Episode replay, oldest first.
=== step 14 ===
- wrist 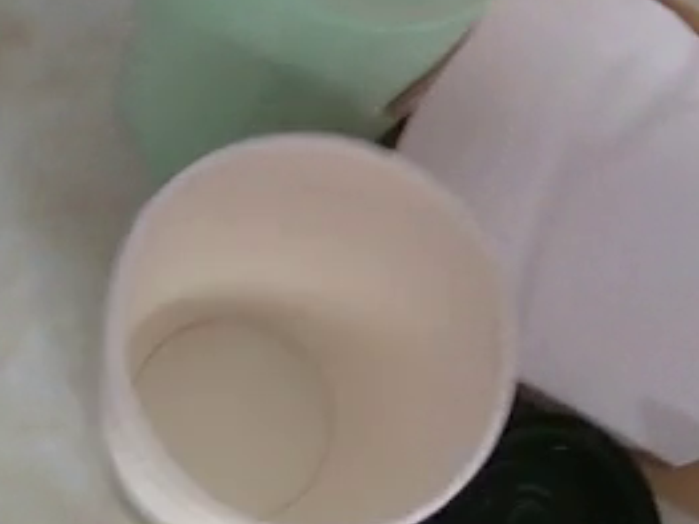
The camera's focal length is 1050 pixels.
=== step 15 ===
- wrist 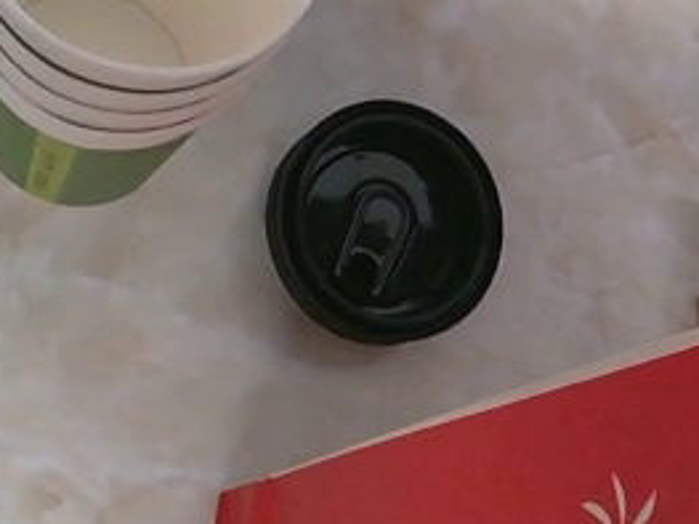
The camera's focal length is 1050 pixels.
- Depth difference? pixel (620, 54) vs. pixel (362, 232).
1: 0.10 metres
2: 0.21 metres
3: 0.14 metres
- 1
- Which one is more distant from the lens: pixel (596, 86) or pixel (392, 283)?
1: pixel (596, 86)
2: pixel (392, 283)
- 1
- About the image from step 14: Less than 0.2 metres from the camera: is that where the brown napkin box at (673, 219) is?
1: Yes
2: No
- 2
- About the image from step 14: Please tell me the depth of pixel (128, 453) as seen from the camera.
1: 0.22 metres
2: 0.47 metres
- 1
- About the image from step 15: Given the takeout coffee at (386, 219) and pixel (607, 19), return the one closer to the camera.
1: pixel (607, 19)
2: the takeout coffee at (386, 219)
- 2
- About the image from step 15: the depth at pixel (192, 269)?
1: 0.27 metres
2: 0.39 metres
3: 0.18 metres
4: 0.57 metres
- 2
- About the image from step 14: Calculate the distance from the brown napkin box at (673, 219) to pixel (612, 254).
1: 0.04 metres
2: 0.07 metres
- 1
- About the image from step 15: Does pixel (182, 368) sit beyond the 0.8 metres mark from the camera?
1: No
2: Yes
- 1
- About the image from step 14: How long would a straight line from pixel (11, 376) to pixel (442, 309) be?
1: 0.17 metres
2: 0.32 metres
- 1
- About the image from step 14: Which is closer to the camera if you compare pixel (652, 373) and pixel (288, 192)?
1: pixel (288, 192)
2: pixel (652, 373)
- 1
